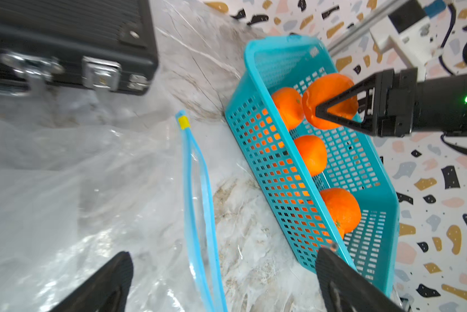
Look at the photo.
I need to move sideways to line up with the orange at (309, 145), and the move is 144 mm right.
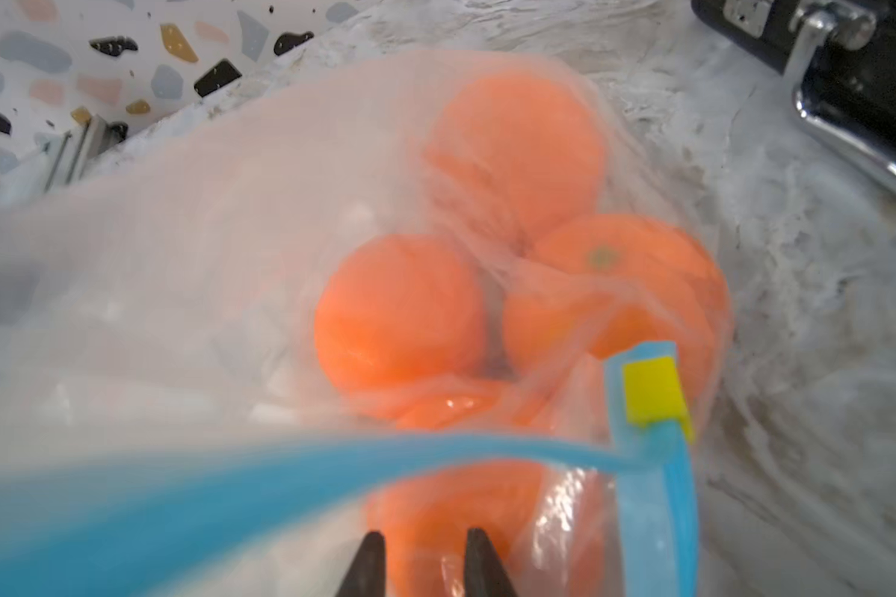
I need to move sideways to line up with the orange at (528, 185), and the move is 51 mm right.
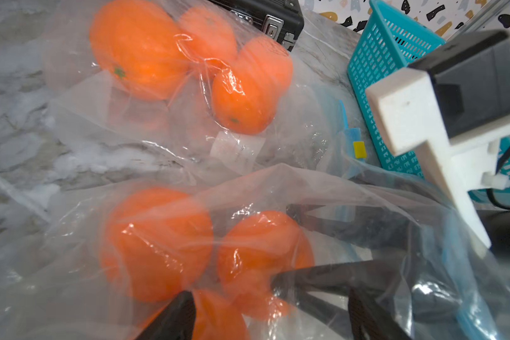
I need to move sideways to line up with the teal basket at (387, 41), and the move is 174 mm right.
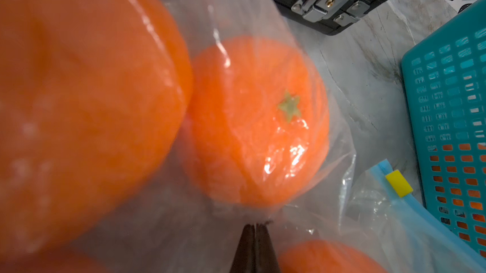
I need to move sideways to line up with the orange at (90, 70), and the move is 42 mm left.
